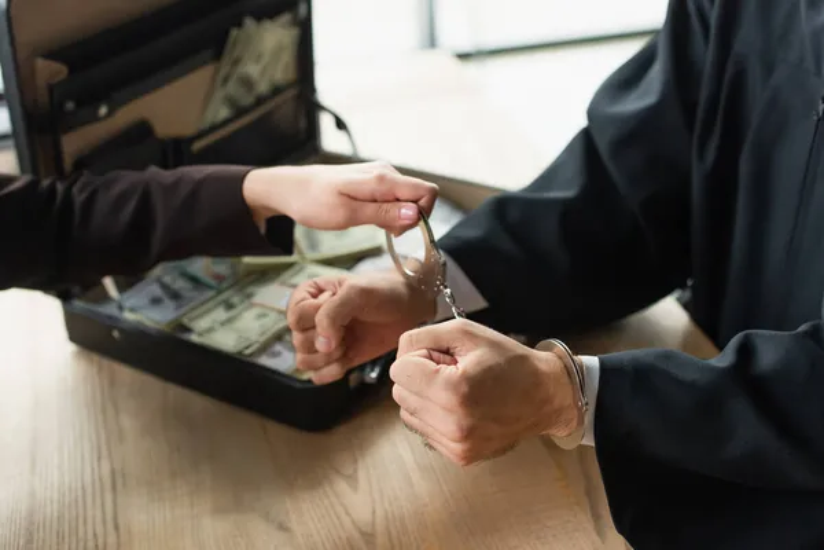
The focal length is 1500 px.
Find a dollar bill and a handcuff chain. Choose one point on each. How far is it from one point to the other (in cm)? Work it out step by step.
Dollar bill: at (253, 66), depth ≈ 142.1 cm
Handcuff chain: at (448, 290), depth ≈ 115.9 cm
Gap in the image plane ≈ 27.5 cm
Depth gap = 142.1 - 115.9 = 26.2 cm
Total distance = sqrt(gap in the image plane^2 + depth gap^2) = sqrt(27.5^2 + 26.2^2) = 38.0 cm
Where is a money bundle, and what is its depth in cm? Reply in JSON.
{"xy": [252, 314], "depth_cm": 124.3}
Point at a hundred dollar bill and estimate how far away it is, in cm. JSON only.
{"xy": [326, 246], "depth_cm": 137.3}
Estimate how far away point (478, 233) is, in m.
1.23
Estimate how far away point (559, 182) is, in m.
1.27
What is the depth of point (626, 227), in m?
1.26
